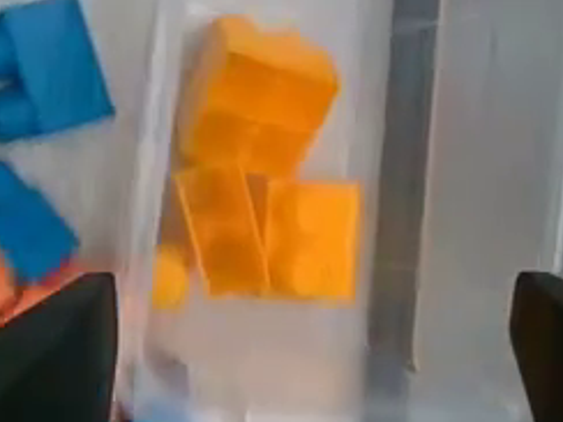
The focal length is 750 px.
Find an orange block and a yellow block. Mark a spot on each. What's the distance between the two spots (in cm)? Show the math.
Orange block: at (211, 187), depth ≈ 37.1 cm
Yellow block: at (314, 211), depth ≈ 38.8 cm
Offset in the image plane ≈ 5.4 cm
Depth offset = 38.8 - 37.1 = 1.7 cm
Straight-line distance = √(offset in the image plane² + depth offset²) = √(5.4² + 1.7²) = 5.7 cm
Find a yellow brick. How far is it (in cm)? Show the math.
Location: (261, 88)
Opposite edges: (237, 165), (281, 34)
Apparent size = √((281 - 237)² + (165 - 34)²) = 138 px
Physical size ≈ 7.0 cm
Depth = focal length × physical size / apparent size = 750 × 7.0 / 138 = 38.0 cm
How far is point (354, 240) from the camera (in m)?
0.41
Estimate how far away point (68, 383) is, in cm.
8.3
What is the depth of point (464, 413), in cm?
30.6
